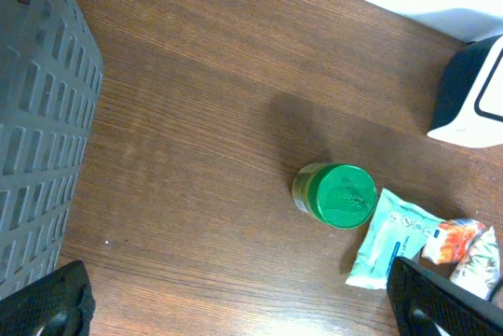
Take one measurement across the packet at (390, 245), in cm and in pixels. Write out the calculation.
Actual size ≈ 12.4 cm
Edges: (367, 287), (413, 204)
Apparent size = √((413 - 367)² + (287 - 204)²) = 95 px
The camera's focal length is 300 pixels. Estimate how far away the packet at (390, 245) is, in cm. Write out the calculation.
Depth = focal length · actual size / apparent size = 300 · 12.4 / 95 = 39.2 cm
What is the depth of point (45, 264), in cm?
28.5
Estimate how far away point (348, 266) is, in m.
0.402
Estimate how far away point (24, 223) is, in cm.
21.1
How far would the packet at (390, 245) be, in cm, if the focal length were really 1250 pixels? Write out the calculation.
Depth = focal length · actual size / apparent size = 1250 · 12.4 / 95 = 163.2 cm
